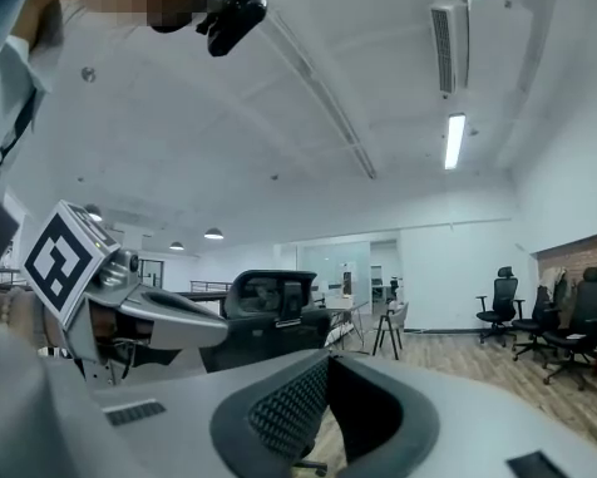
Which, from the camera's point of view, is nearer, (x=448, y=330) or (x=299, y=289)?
(x=299, y=289)

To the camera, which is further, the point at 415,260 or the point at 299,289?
the point at 415,260

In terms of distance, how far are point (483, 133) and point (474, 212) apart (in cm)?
140.2

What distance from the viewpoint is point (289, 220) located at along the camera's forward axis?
4.98 meters

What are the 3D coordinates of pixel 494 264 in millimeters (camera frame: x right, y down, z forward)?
(3351, 369, 2207)

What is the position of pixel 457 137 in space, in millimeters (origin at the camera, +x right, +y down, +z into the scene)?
(1886, -1320, 1709)

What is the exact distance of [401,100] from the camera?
2.02 meters

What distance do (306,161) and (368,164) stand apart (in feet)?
4.03

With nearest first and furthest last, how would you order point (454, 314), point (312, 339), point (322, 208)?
point (312, 339) → point (454, 314) → point (322, 208)

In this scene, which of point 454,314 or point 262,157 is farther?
point 262,157

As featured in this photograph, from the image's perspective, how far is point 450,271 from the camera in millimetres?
2705

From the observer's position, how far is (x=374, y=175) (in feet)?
12.27

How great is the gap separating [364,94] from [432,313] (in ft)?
12.30

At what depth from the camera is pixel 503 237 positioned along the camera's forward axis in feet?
7.08

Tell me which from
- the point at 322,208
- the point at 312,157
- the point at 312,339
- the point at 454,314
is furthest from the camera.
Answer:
the point at 322,208

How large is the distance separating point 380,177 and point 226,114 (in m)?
3.13

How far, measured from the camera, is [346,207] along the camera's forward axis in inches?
162.81

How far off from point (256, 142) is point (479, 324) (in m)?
5.15

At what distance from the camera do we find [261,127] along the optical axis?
113.41 inches

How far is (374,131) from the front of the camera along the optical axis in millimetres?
2720

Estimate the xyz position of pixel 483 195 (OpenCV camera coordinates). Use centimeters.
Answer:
(330.7, -89.6, 245.5)

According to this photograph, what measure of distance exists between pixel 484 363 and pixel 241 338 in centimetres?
273.2

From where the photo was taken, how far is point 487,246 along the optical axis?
2338 mm
